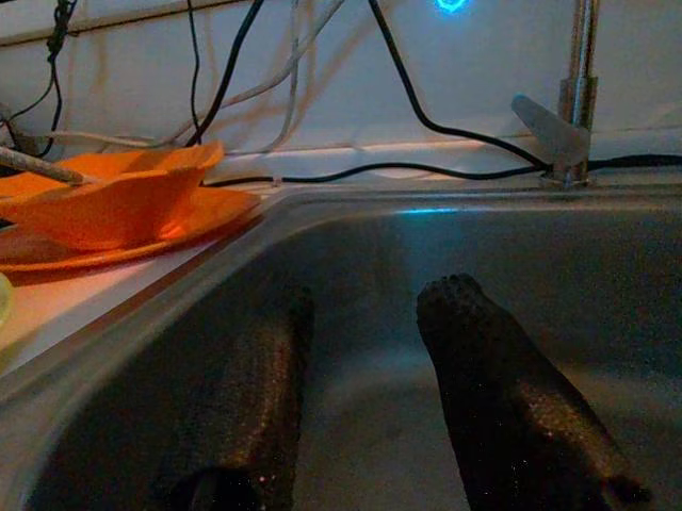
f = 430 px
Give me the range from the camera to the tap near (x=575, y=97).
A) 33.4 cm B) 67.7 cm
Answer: A)
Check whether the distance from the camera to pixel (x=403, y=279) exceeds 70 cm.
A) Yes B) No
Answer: B)
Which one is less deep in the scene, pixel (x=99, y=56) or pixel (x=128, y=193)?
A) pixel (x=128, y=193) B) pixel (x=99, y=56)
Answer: A)
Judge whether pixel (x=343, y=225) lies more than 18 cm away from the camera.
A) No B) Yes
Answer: B)
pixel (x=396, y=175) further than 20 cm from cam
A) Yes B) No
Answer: A)
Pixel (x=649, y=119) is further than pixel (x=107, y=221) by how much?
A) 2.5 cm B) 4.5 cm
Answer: B)
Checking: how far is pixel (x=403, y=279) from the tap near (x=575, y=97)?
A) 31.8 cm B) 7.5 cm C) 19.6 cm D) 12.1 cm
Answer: C)
